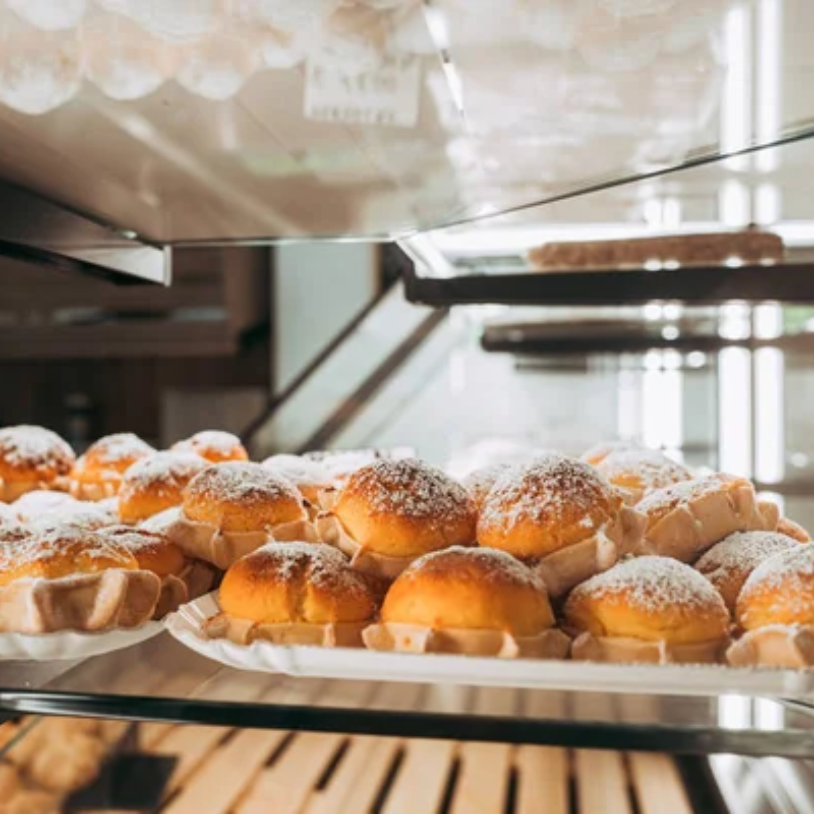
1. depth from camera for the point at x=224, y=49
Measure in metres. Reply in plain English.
The range from the camera to the point at x=224, y=49 is 0.699 m.
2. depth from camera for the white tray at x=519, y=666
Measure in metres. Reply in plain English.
The range from the camera to the white tray at x=519, y=666 is 0.594 m.
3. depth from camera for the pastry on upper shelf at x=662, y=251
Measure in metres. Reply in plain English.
The range from the camera to the pastry on upper shelf at x=662, y=251 is 1.055 m.
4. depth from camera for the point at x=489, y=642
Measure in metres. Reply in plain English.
The range from the camera to the point at x=489, y=642 is 0.615 m.
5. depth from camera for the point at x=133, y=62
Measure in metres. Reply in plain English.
The range from the camera to the point at x=133, y=62 is 0.708 m.
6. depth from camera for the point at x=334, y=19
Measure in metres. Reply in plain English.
The range from the camera to the point at x=334, y=19 is 0.668 m.
